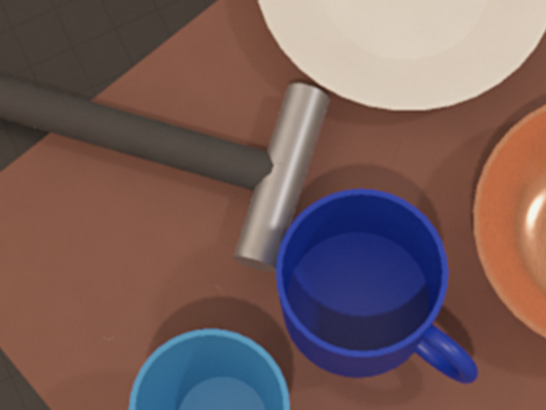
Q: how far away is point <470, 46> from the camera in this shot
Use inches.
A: 28.1 inches
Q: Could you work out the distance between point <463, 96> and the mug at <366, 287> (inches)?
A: 5.0 inches
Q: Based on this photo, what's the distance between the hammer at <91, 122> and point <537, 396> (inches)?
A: 12.1 inches
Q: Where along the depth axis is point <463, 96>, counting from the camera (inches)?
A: 27.1 inches
